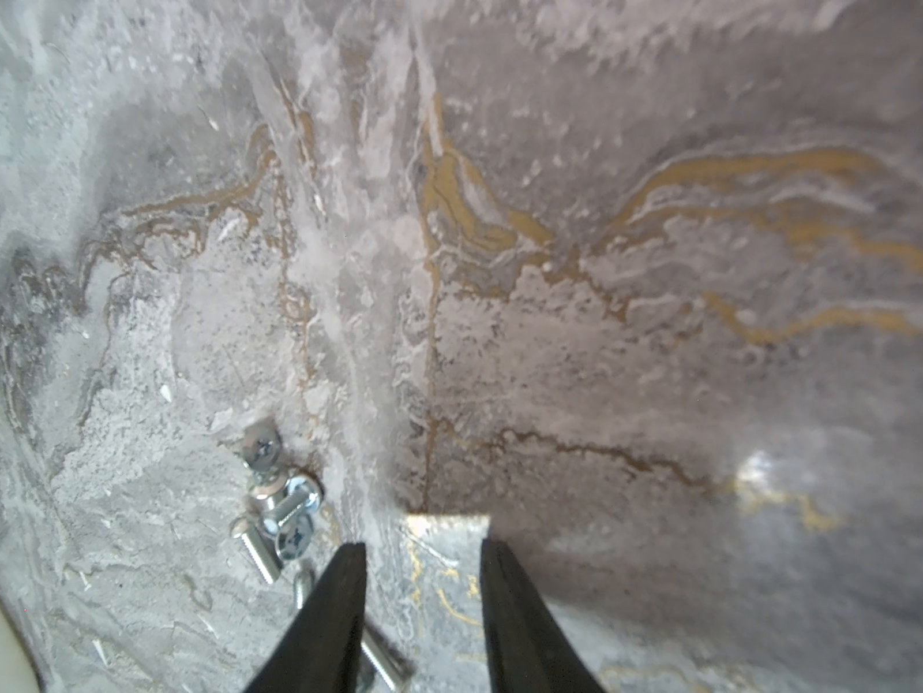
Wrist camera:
(1) Compared with the jaws, is the small silvery screw at (243, 530) on the left or the right?
(a) left
(b) right
Solution: a
(2) Along the approach vector, what's the offset from the TCP to the small silvery screw at (243, 530)?
(a) 0.028 metres
(b) 0.016 metres
Solution: a
